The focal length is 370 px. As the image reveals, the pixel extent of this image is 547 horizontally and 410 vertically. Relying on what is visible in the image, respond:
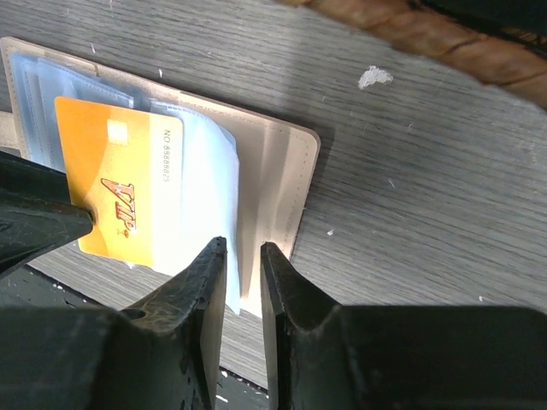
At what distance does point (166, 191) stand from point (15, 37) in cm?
10.5

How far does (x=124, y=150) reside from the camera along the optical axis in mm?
153

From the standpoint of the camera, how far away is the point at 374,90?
0.122m

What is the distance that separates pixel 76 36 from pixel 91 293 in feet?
0.567

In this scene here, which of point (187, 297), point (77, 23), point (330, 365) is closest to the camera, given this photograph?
point (330, 365)

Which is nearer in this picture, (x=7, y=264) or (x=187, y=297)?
(x=187, y=297)

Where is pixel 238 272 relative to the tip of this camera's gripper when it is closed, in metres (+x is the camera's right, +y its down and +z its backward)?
(-0.004, 0.015, -0.027)

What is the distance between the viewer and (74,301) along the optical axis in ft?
0.875

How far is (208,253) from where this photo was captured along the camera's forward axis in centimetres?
12.3

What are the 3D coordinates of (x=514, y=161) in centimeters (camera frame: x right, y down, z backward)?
(7.4, -1.3, -11.8)

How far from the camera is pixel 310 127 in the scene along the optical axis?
0.136 meters

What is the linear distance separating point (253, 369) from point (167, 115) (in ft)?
0.518

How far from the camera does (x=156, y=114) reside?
0.145 metres

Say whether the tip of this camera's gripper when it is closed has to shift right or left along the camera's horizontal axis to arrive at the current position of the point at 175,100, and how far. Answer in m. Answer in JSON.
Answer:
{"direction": "left", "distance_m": 0.027}

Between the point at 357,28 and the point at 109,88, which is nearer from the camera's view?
the point at 357,28

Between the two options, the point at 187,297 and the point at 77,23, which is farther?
the point at 77,23

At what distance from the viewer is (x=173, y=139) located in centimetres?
14.9

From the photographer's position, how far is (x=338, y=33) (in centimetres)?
11.8

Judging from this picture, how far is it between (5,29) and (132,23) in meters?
0.077

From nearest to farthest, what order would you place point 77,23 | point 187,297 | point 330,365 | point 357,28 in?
1. point 330,365
2. point 187,297
3. point 357,28
4. point 77,23

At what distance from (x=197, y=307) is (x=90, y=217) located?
0.118 metres

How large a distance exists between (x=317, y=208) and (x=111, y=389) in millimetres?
123

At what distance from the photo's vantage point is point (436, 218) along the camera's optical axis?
0.446 feet

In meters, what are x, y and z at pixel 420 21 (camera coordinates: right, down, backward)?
(0.042, -0.053, -0.108)

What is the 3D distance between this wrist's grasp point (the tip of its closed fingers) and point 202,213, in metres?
0.029

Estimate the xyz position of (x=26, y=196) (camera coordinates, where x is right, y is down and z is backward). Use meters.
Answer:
(-0.105, -0.004, -0.149)

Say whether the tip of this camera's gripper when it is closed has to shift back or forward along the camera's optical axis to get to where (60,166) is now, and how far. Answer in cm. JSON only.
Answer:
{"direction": "forward", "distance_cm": 4.4}
